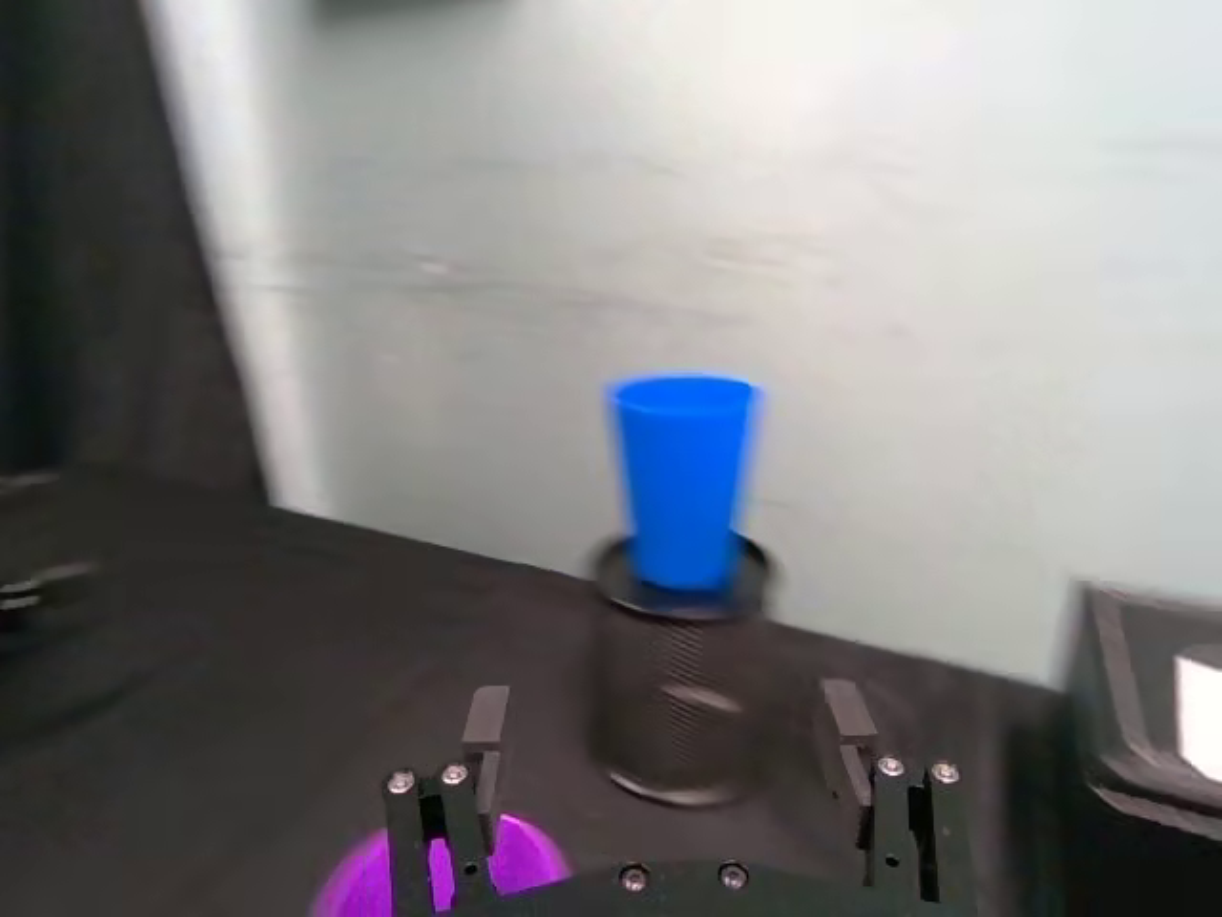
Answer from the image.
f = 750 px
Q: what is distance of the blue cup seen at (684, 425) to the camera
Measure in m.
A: about 0.287 metres
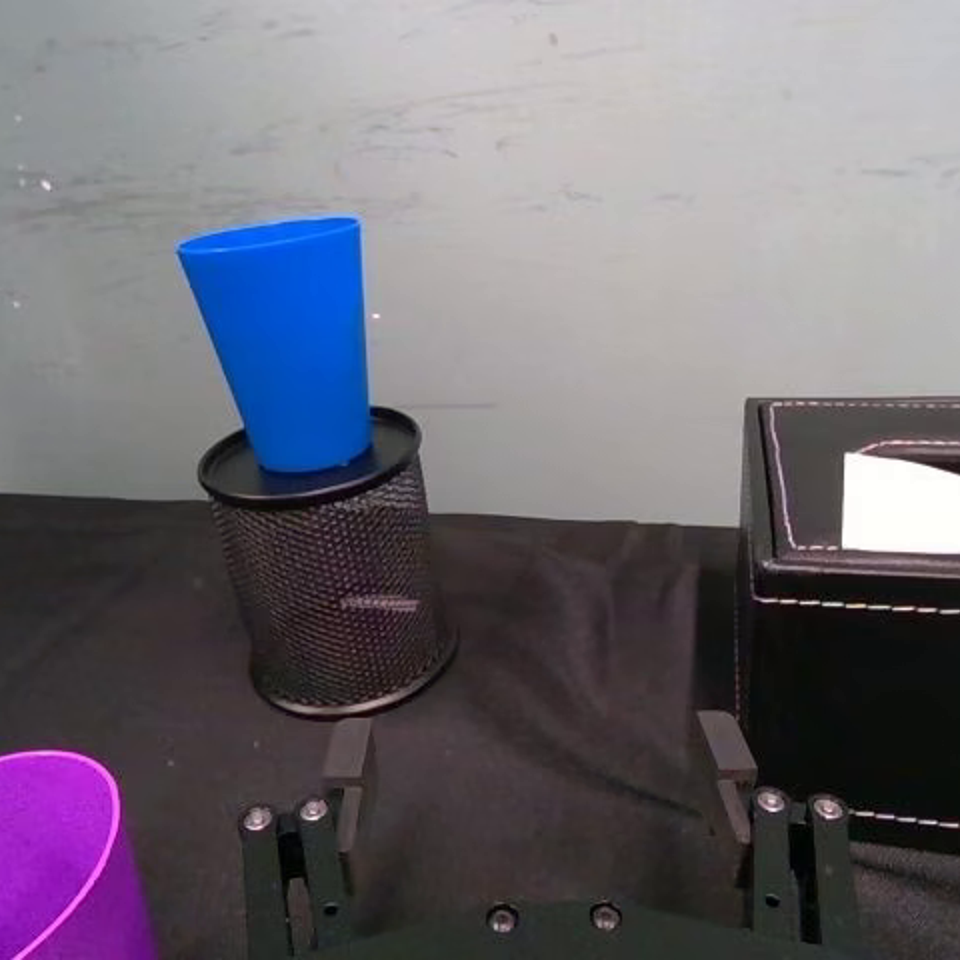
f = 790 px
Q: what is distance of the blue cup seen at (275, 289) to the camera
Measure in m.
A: about 0.247 metres
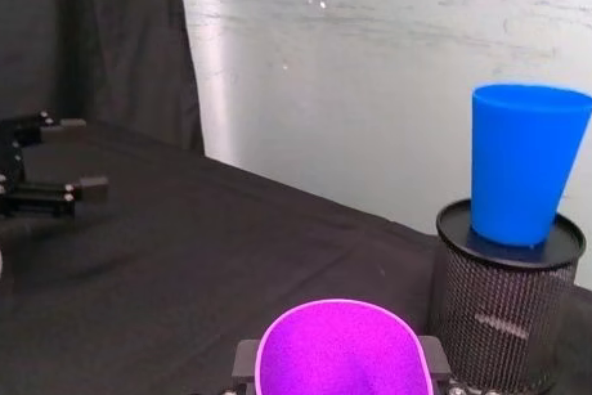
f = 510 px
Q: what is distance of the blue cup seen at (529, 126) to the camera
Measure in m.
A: about 0.251 metres
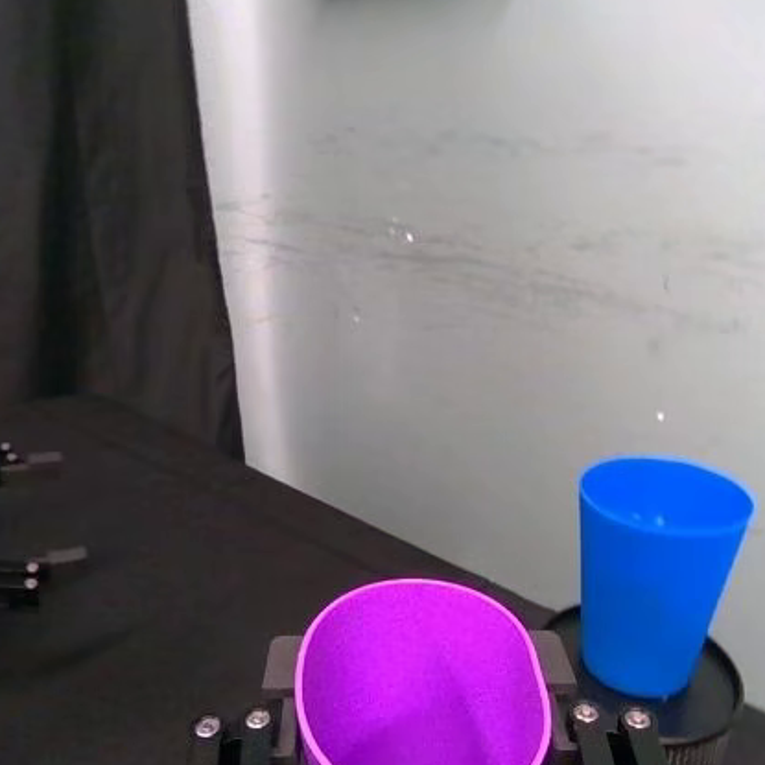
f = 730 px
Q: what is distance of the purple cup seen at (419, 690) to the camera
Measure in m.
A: about 0.170 metres
